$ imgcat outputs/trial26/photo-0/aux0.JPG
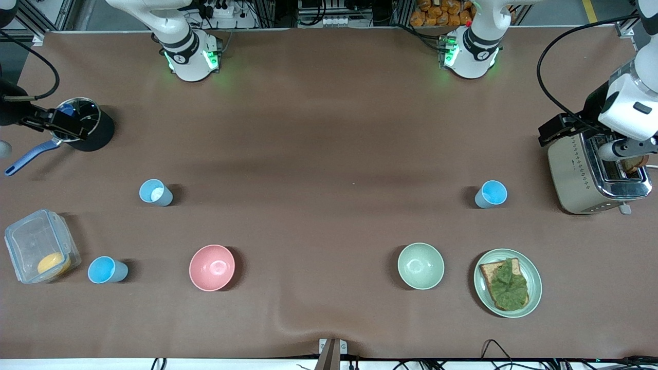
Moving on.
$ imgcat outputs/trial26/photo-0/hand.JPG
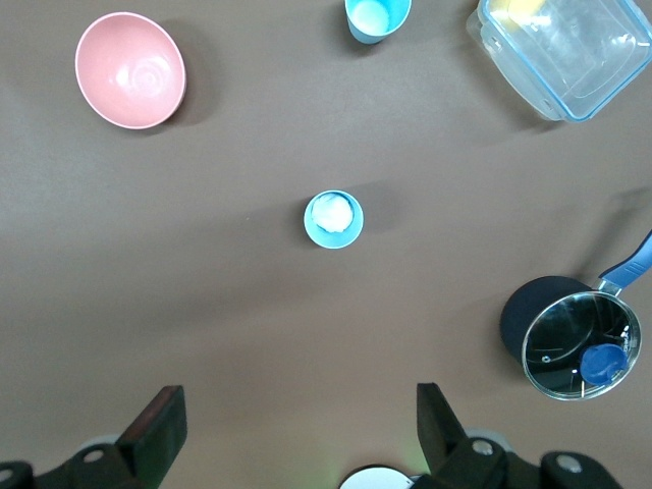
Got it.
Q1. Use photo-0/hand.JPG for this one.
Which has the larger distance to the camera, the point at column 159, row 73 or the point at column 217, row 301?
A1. The point at column 217, row 301.

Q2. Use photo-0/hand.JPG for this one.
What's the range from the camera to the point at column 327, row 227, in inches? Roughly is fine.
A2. 23 inches.

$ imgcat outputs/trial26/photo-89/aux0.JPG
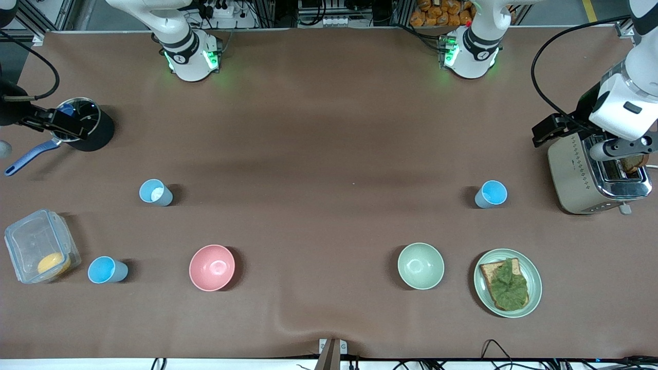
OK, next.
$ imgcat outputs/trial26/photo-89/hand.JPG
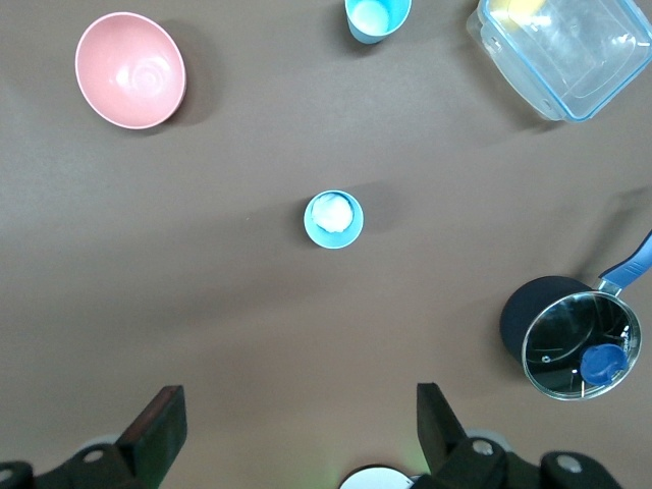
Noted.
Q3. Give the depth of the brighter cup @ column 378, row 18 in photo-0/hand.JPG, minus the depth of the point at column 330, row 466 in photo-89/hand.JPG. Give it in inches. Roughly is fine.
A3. -7 inches.

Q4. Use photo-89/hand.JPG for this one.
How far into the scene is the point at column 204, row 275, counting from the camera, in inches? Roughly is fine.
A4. 24 inches.

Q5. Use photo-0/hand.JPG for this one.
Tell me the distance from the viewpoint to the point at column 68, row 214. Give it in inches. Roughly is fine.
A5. 23 inches.

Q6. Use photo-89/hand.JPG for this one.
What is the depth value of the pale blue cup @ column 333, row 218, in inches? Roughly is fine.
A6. 22 inches.

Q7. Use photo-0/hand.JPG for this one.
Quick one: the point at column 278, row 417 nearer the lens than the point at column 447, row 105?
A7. No.

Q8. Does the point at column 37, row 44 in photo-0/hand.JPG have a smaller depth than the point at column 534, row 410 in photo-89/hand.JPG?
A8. Yes.

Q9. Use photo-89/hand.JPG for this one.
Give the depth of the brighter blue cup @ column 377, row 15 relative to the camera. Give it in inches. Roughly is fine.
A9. 20 inches.

